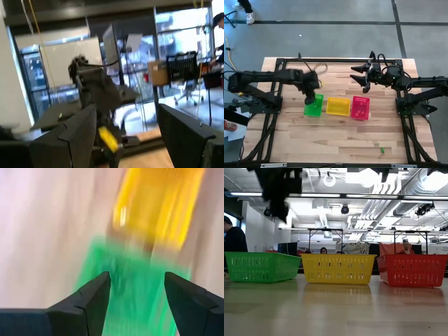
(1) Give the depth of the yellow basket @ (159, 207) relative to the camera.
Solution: 11.0 inches
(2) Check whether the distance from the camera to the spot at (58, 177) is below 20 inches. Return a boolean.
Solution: true
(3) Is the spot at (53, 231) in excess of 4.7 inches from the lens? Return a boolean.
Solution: true
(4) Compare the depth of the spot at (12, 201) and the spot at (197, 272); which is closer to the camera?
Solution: the spot at (12, 201)
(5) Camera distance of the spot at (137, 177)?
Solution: 11.0 inches
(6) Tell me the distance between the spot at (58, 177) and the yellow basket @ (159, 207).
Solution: 7.2 inches
